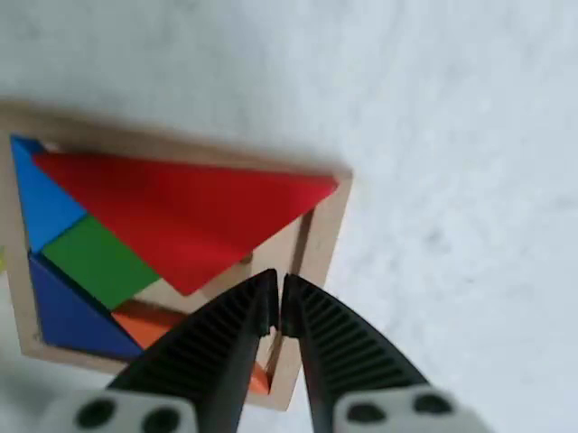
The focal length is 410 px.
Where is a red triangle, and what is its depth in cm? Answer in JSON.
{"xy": [191, 220], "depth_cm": 13.5}
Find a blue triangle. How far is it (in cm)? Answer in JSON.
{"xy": [51, 211], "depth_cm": 13.9}
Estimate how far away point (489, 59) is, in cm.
11.7
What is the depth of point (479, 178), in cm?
13.3
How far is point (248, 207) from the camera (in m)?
0.133
